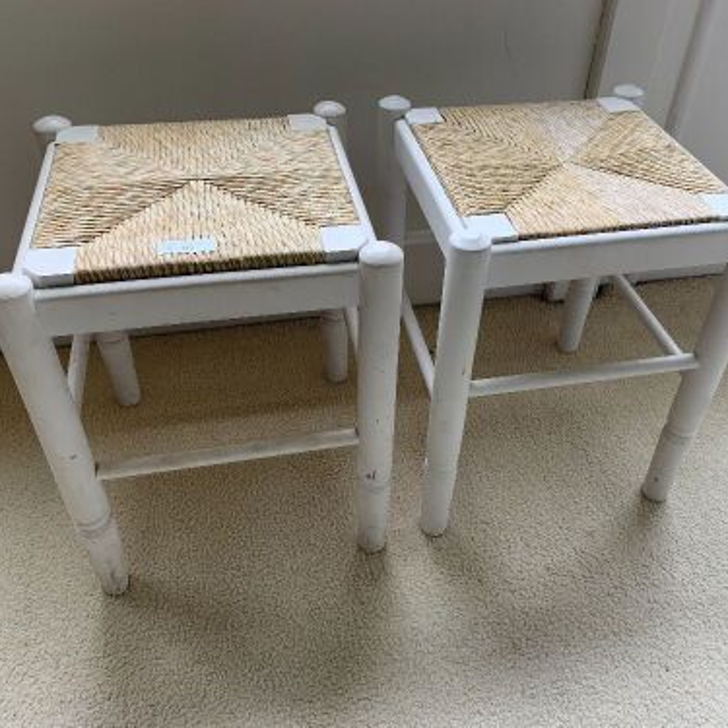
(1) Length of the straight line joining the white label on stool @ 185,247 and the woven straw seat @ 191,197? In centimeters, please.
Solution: Approximately 10.4 cm.
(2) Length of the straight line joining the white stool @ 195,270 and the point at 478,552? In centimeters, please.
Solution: Approximately 52.5 cm.
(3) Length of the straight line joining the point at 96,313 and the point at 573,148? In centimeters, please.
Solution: Approximately 56.1 cm.
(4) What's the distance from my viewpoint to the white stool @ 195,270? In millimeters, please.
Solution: It's 1065 mm away.
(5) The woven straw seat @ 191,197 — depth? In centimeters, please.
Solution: 116.5 cm from the camera.
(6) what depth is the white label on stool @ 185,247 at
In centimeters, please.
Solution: 108.1 cm from the camera.
